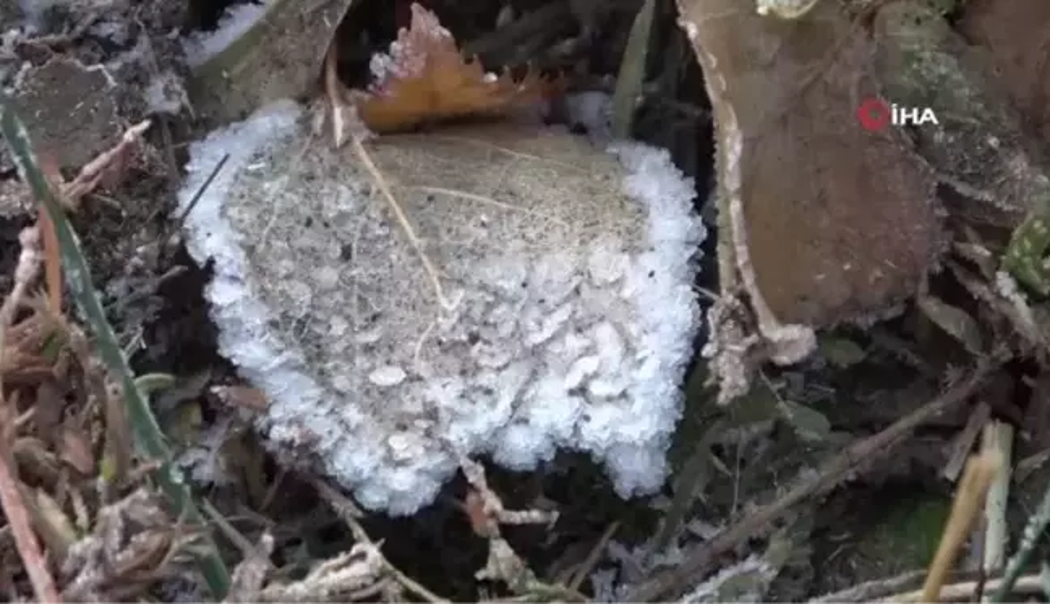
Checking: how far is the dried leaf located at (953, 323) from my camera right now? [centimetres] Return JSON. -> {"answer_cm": 22.0}
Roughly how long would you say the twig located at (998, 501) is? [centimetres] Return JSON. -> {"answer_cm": 1.6}
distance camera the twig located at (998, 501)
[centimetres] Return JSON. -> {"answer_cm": 21.6}
